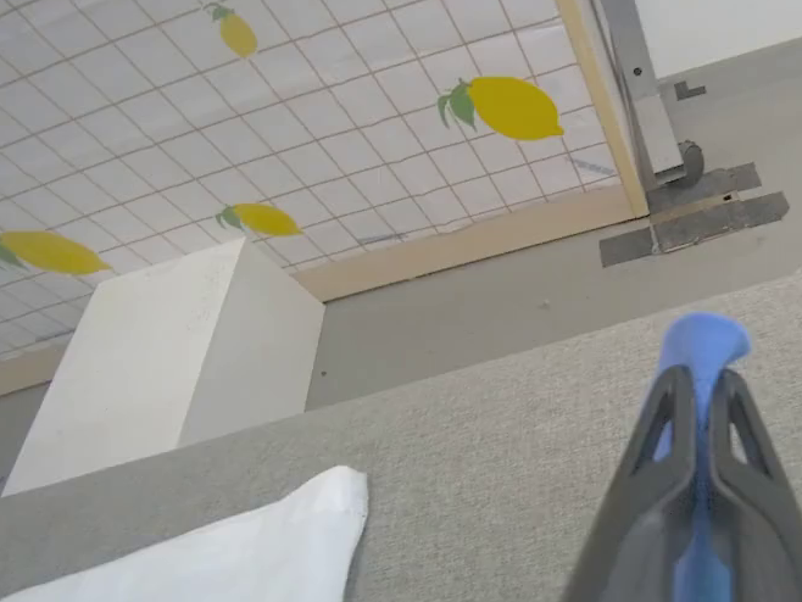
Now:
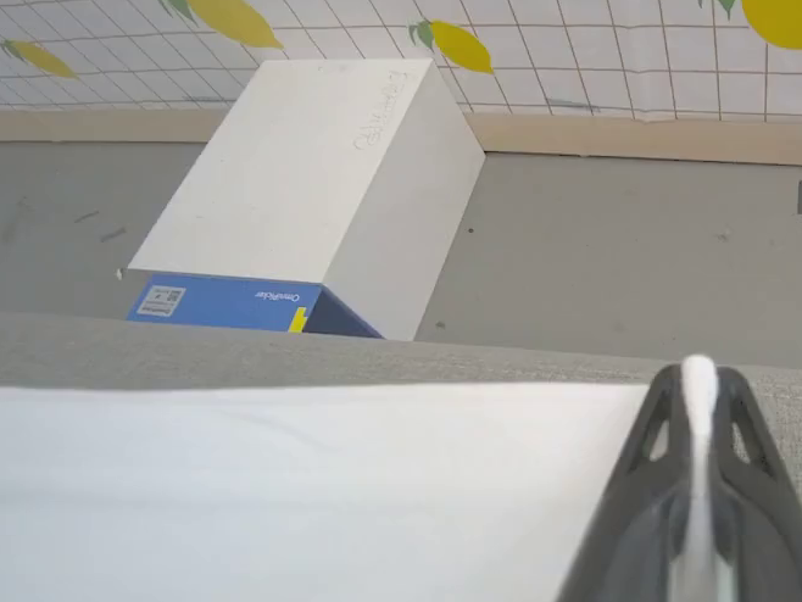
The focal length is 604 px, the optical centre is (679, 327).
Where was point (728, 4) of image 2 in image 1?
[469, 120]
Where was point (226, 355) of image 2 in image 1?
[37, 496]
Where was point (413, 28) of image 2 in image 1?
[220, 216]
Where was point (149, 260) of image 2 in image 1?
[15, 486]
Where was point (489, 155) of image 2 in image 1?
[328, 304]
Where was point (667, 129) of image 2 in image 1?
[471, 234]
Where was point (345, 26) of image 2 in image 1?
[159, 232]
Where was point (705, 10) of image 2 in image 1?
[453, 130]
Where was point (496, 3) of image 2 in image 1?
[281, 174]
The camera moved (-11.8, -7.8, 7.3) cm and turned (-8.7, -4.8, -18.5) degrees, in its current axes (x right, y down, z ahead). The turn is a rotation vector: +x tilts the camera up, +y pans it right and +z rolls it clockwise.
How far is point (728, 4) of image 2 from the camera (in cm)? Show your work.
Match in image 1: (469, 120)
Lens distortion: small
With the camera's turn undone = (469, 120) rotated by (8.7, 4.8, 18.5) degrees = (605, -34)
Parallax in x = 605 - 728 = -123 px
Pixels from centre = 605 - 679 = -74 px
Depth = (focal length * move right - pixels from centre * move ahead) / parallax = (604 * (-11.8) - (-74) * 7.3) / (-123) = (-7127.2 - (-540.2)) / (-123) = -6587 / (-123) = 53.6 cm
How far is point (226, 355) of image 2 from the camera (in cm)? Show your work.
Match in image 1: (37, 496)
Lens distortion: too large to triangulate
Depth: about 25.6 cm
